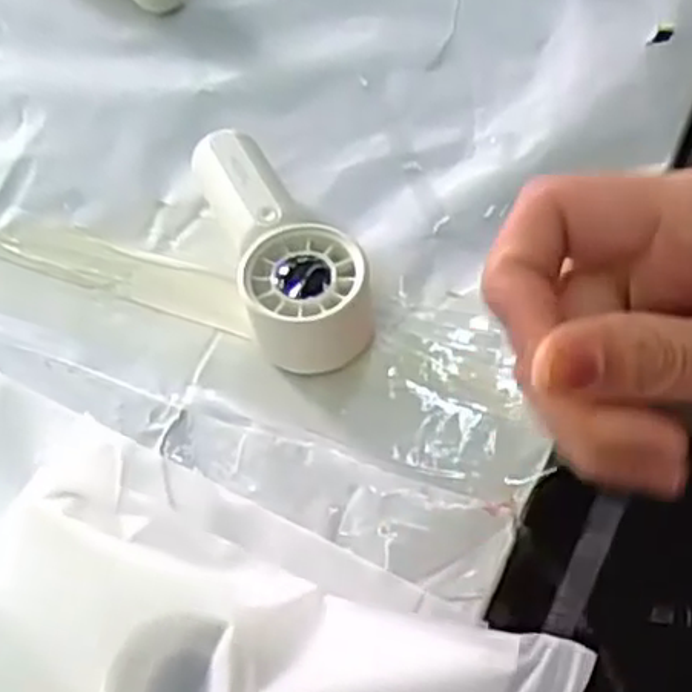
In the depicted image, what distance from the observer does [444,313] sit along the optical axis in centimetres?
38.7

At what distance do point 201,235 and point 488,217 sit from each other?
0.390 ft

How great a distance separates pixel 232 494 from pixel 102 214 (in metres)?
0.148

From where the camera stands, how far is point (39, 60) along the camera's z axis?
1.571ft

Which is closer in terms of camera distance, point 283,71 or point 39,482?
point 39,482

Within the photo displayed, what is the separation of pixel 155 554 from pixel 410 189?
0.192m

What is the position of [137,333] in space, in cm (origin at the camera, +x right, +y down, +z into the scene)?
(-8.1, -0.4, 39.2)

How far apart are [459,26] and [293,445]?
24.0 cm

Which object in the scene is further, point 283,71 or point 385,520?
point 283,71

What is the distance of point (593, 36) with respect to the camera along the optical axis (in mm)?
460

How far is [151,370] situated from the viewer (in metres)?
0.380

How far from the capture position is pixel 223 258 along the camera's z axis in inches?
16.02

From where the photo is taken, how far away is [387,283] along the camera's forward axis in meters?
0.396

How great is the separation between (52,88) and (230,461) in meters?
0.214

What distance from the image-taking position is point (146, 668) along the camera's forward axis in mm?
285

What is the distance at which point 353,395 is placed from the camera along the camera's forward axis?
0.370m

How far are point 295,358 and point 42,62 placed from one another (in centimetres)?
21.2

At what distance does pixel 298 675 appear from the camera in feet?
0.904

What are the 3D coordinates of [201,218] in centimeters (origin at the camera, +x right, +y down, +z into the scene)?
(-6.0, -5.3, 41.9)

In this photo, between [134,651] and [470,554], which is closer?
[134,651]

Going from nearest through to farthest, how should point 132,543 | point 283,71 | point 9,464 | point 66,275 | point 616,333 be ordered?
point 616,333, point 132,543, point 9,464, point 66,275, point 283,71

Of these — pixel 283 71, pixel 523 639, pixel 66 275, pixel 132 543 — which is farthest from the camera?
pixel 283 71

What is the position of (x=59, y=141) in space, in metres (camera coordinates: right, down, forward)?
(-0.125, -0.089, 0.448)
